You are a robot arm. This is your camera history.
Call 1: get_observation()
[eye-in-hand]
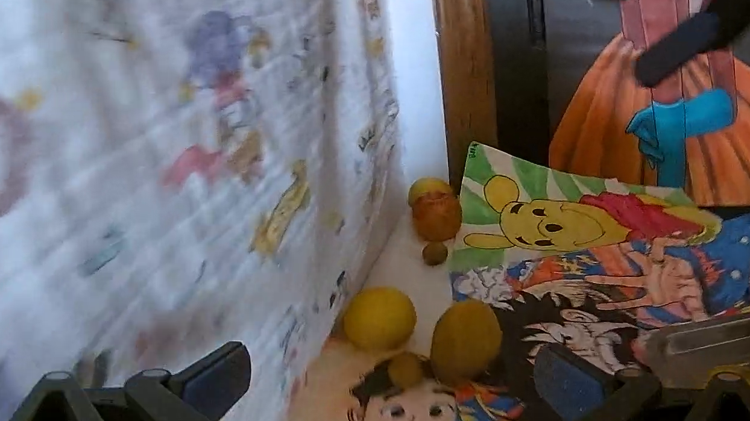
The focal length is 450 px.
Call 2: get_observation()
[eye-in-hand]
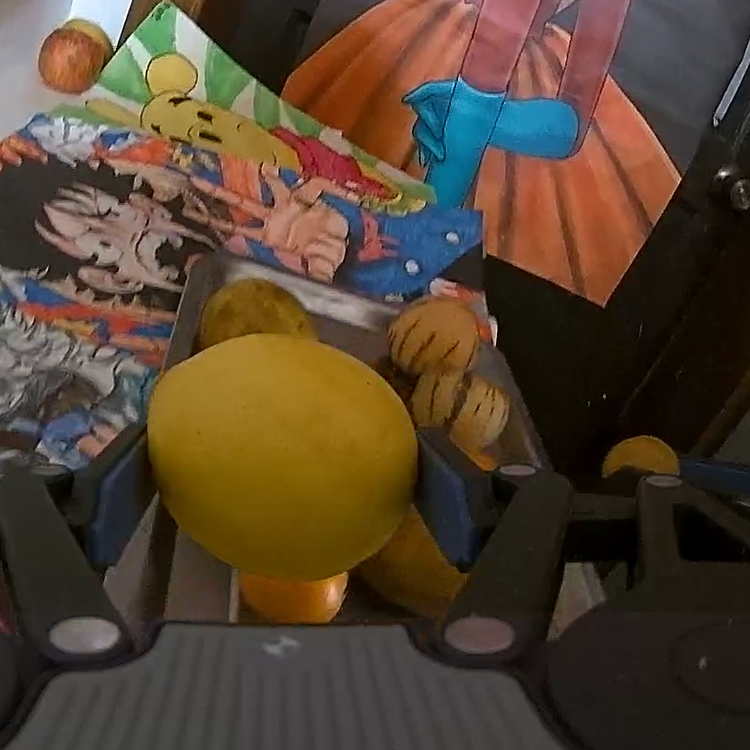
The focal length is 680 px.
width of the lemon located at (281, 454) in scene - 5.2 cm
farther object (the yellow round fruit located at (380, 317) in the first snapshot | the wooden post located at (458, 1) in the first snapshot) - The wooden post
